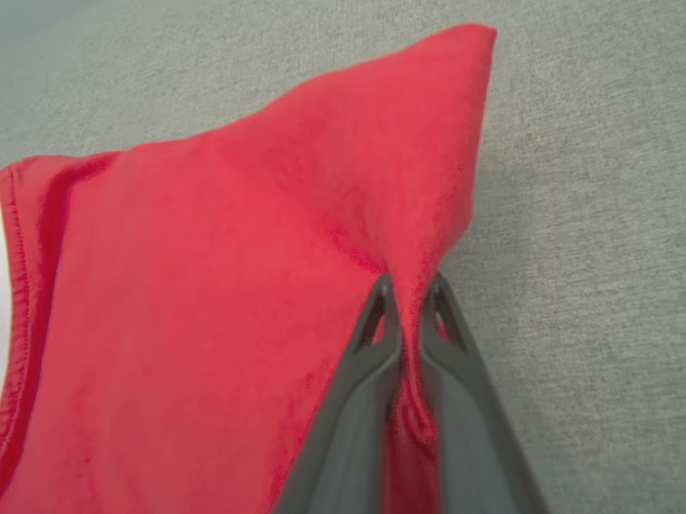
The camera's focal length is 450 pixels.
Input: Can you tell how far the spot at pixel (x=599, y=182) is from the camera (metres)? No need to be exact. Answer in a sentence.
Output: I'd estimate 0.14 m.
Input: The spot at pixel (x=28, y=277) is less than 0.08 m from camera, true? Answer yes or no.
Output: No.
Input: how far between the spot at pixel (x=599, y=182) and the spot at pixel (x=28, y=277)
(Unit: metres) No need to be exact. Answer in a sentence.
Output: I get 0.23 m.
